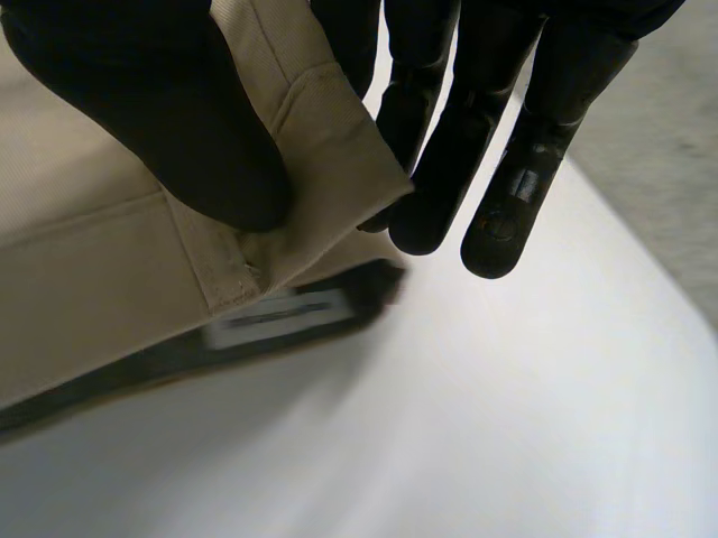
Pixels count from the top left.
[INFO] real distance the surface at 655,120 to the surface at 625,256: 0.17 m
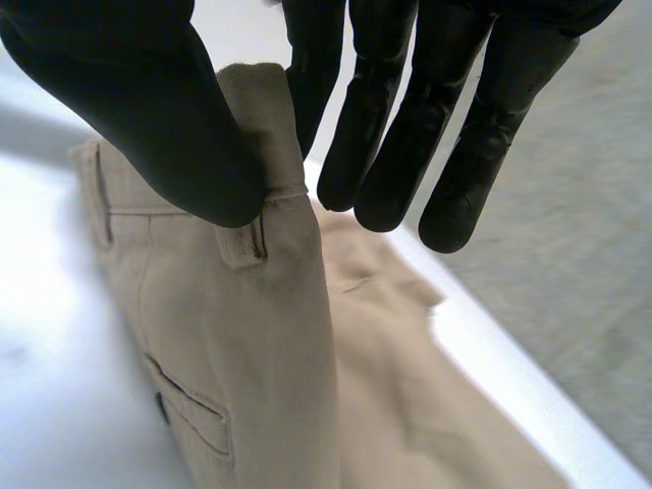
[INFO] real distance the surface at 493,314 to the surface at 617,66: 0.44 m
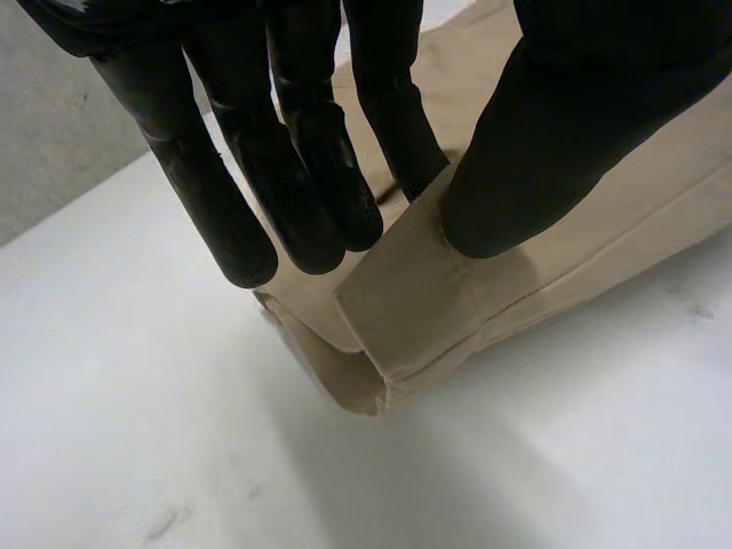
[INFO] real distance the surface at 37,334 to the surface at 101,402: 0.15 m
